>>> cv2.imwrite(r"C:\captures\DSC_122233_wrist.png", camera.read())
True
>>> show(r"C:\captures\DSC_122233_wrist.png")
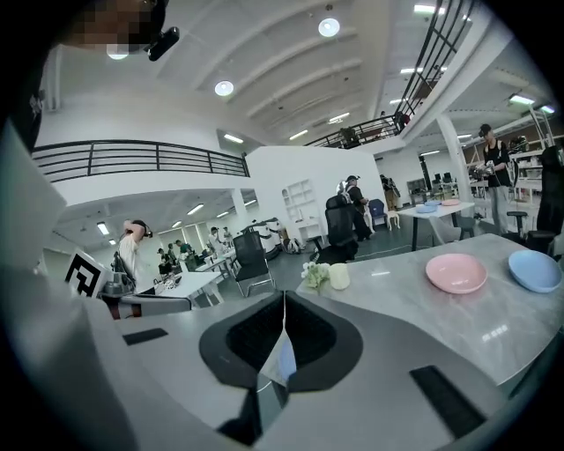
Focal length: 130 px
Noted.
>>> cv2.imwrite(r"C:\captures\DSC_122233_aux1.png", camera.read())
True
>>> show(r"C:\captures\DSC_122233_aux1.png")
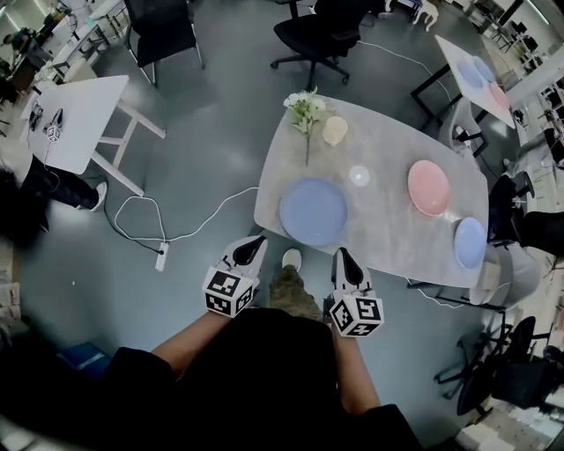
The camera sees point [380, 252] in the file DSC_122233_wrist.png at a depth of 2.1 m.
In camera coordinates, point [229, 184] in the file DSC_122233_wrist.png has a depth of 3.8 m.
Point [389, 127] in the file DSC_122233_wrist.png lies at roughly 3.7 m from the camera.
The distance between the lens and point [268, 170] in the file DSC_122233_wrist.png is 4.3 m.
